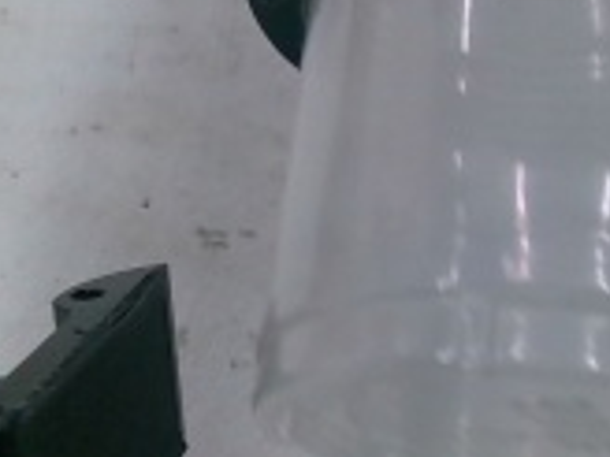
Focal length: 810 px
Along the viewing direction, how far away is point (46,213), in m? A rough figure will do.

Point (46,213) sits about 0.23 m away.

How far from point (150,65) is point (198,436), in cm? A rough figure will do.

Approximately 11 cm.

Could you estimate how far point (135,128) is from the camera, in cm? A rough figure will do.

Somewhere near 24 cm.

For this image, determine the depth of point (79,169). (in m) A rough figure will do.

Point (79,169) sits about 0.24 m away.

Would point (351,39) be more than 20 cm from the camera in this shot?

nope

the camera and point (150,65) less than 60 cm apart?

yep

